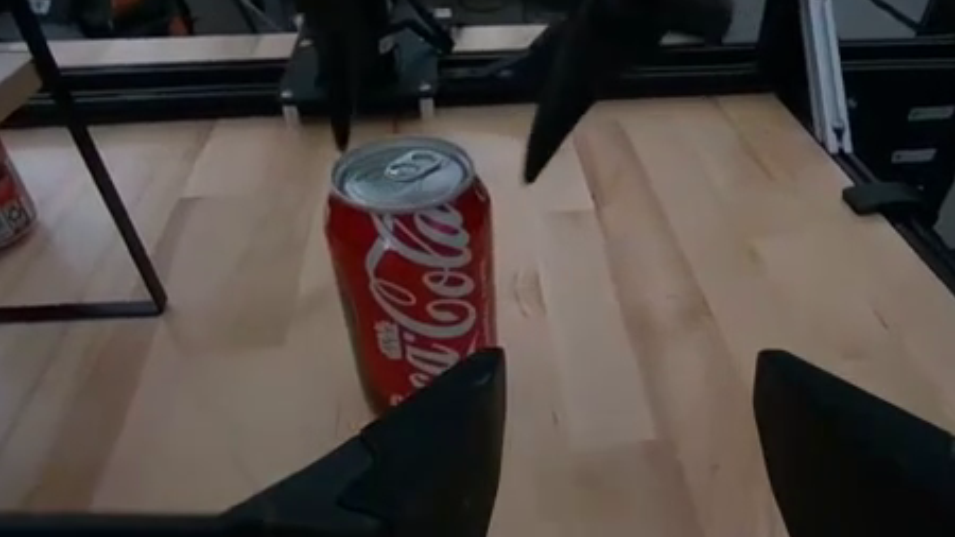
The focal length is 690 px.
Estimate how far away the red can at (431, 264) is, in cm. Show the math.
True size ≈ 6.0 cm
Endpoints: (340, 286), (491, 251)
Apparent size = √((491 − 340)² + (286 − 251)²) = 155 px
Depth = focal length × true size / apparent size = 690 × 6.0 / 155 = 26.7 cm
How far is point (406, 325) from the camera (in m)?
0.272
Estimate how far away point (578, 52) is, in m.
0.255
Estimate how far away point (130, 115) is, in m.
0.541
